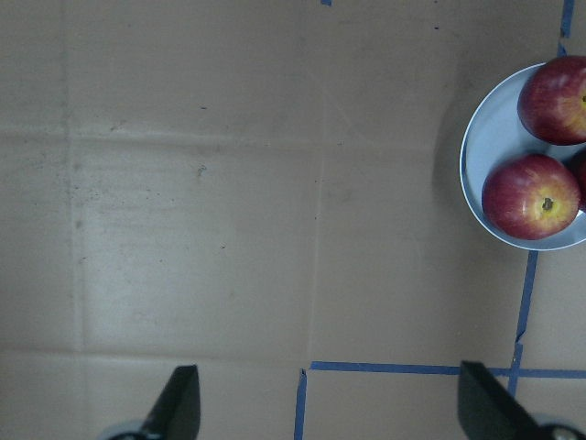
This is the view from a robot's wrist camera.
| the apple @ column 552, row 98 forward offset from the jaw tips along the gripper's axis | 212 mm |
| in-plane offset from the gripper's centerline to the apple @ column 552, row 98 | Right 206 mm and up 143 mm |
